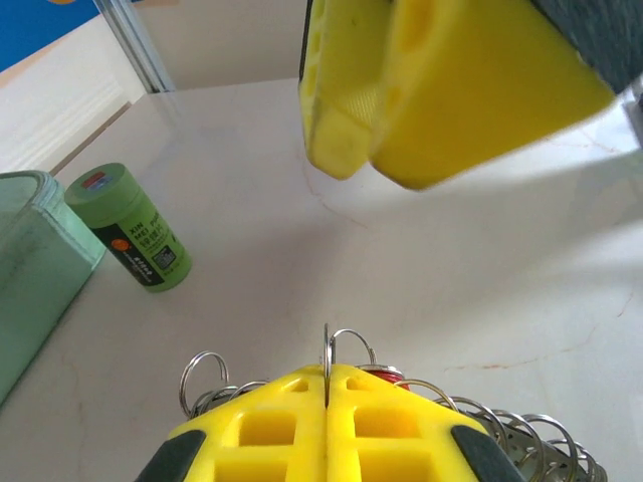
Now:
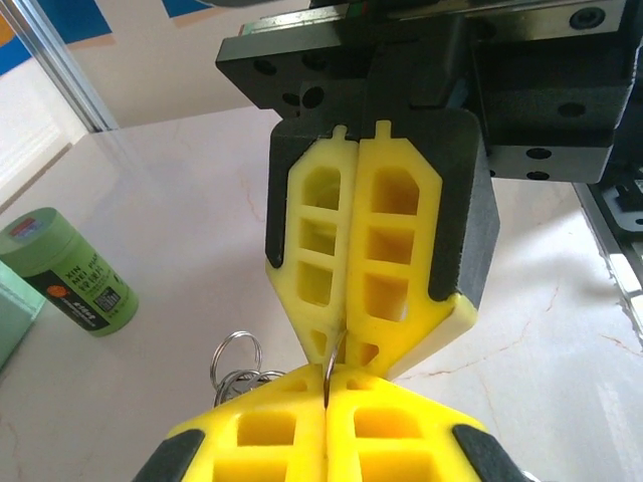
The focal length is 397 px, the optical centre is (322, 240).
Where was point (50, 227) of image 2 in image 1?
[119, 183]
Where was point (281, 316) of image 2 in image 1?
[333, 292]
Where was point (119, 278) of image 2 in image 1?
[176, 238]
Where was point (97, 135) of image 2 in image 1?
[155, 95]
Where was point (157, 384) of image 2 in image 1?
[207, 343]
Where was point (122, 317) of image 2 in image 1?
[176, 276]
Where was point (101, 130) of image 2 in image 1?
[159, 91]
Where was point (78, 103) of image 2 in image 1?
[139, 63]
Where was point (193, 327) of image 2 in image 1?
[244, 293]
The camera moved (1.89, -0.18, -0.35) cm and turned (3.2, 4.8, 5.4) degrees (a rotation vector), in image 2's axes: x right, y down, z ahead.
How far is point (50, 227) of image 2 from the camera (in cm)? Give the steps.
Same point in image 1: (119, 183)
Lens distortion: small
Corrected for the turn = (119, 183) rotated by (-3.2, -4.8, -5.4) degrees = (73, 225)
Shift in x = 73 - 50 = 23 px
Pixels from centre = 73 - 322 = -249 px
Depth = (focal length × move right - pixels from centre × move ahead) / shift = (397 × 1.89 - (-249) × (-0.35)) / 23 = (750.33 - 87.15) / 23 = 663.18 / 23 = 28.8 cm
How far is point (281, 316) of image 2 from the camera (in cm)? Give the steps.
Same point in image 1: (333, 292)
Lens distortion: small
Corrected for the turn = (333, 292) rotated by (-3.2, -4.8, -5.4) degrees = (306, 315)
Shift in x = 306 - 281 = 25 px
Pixels from centre = 306 - 322 = -16 px
Depth = (focal length × move right - pixels from centre × move ahead) / shift = (397 × 1.89 - (-16) × (-0.35)) / 25 = (750.33 - 5.6) / 25 = 744.73 / 25 = 29.8 cm
